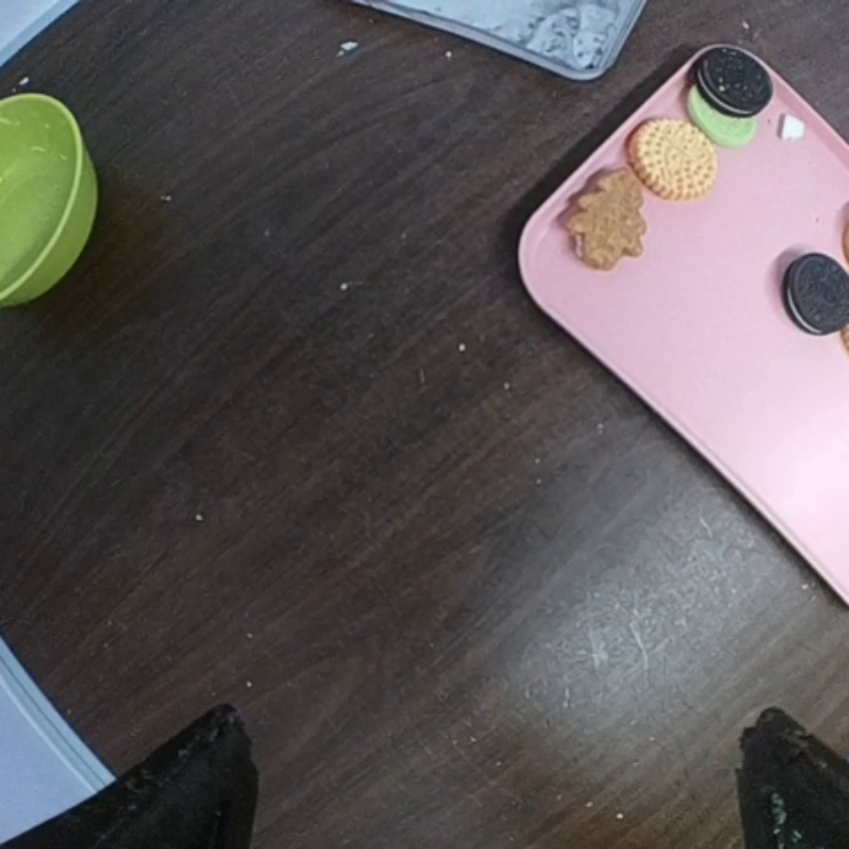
Question: Break down the path from the hand to the black cookie @ column 819, row 292 into its three gripper-frame parts. (Unit: inches) Roughly is fine.
Answer: right by 7; up by 2; forward by 9

Question: Need the left-right offset of the green bowl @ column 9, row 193 wrt the fingertips. (Unit: inches) Roughly is fine.
Answer: left by 11

Question: Along the tool's pointing axis, how far past the tip is the green bowl? (Unit: inches) Roughly is fine. Number only.
Answer: 8

